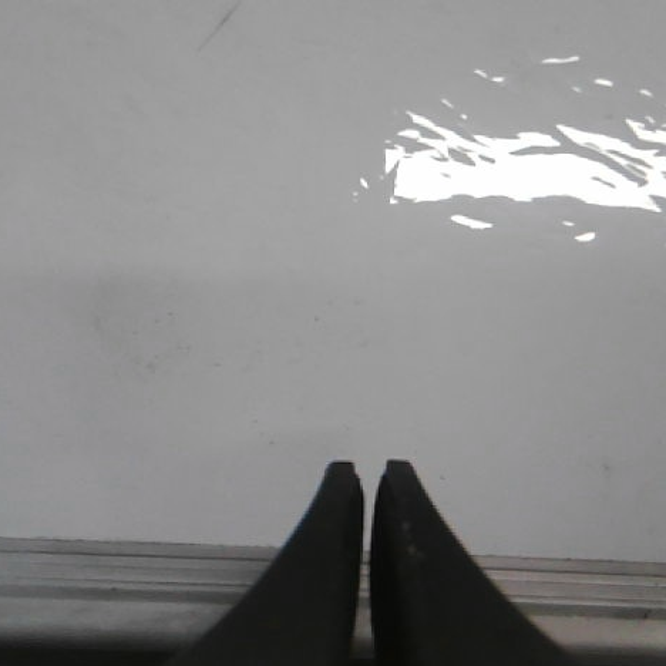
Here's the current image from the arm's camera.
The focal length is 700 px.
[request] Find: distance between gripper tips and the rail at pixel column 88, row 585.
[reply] 6.9 centimeters
